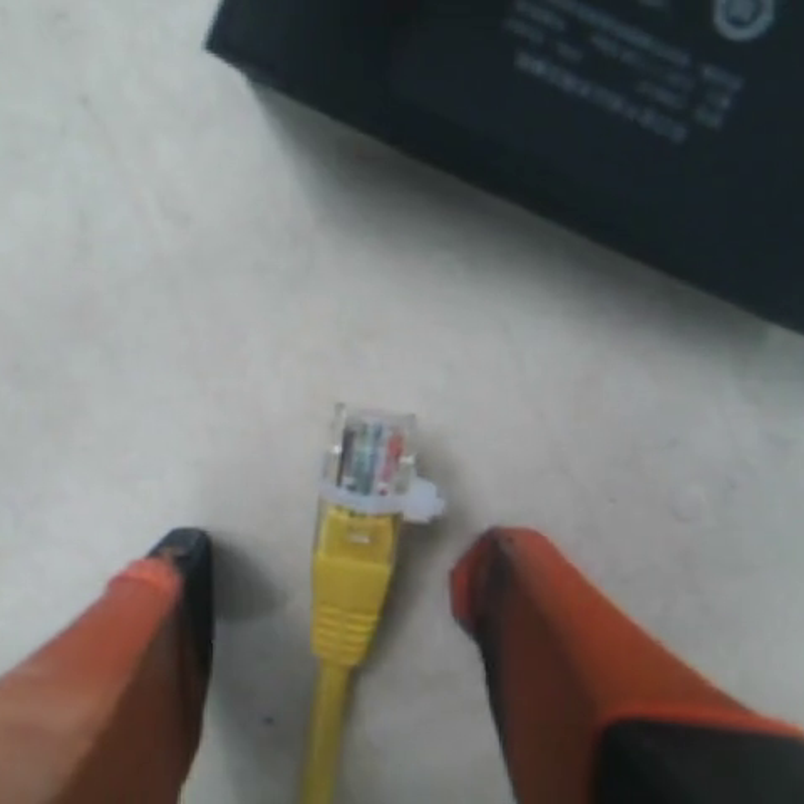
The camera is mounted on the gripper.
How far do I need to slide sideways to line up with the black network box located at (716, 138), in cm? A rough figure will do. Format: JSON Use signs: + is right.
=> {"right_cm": 4}
